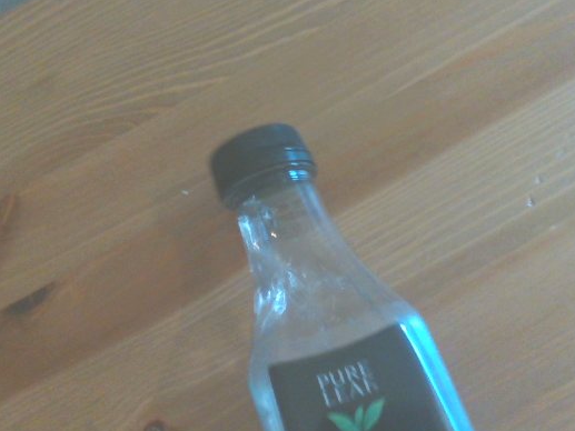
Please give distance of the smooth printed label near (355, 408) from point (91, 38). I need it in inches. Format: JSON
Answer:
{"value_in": 8.5}
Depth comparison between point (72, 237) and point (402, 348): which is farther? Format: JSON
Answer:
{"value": "point (72, 237)"}
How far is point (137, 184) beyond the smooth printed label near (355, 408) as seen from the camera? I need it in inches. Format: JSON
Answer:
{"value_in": 3.5}
